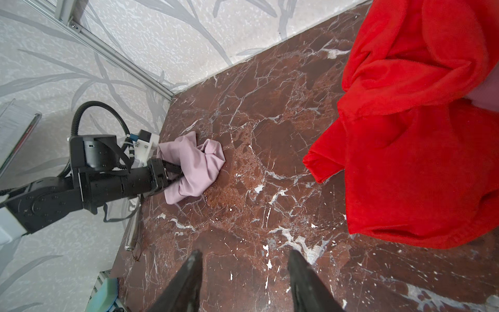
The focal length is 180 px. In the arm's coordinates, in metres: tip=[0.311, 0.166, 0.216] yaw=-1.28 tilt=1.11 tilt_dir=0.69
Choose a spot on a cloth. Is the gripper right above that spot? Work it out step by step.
Cloth: at (201, 159)
Spot straight below the gripper: (334, 258)
Gap right in the image: about -0.251 m
Gap up in the image: about 0.207 m
Image right, in the arm's axes = (cos(yaw), sin(yaw)) = (cos(-1.28), sin(-1.28)) = (0.287, -0.958)
Image up, in the arm's axes = (-sin(yaw), cos(yaw)) = (0.958, 0.287)
Move = gap right * image right + gap up * image up = -0.251 * (0.287, -0.958) + 0.207 * (0.958, 0.287) = (0.126, 0.300) m
Goal = tip + move = (0.311, 0.166) + (0.126, 0.300) = (0.437, 0.466) m
Length of the move = sqrt(0.126^2 + 0.300^2) = 0.325 m
Lined up (within 0.02 m)? 0.325 >= 0.02, so no
